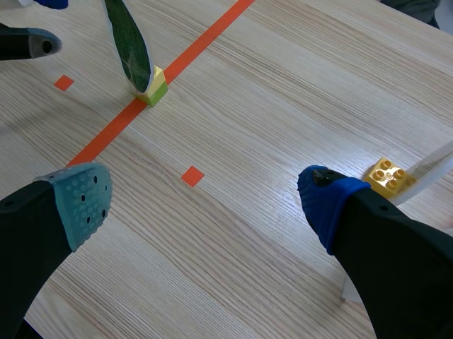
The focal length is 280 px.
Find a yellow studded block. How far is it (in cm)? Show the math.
Location: (158, 90)
Edges: (147, 102), (164, 73)
Apparent size = sqrt((164 - 147)^2 + (102 - 73)^2) = 34 px
Real size ≈ 4.1 cm
Depth = focal length * real size / apparent size = 280 * 4.1 / 34 = 33.8 cm
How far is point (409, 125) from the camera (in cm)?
34.6
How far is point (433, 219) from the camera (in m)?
0.301
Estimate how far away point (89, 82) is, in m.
0.361
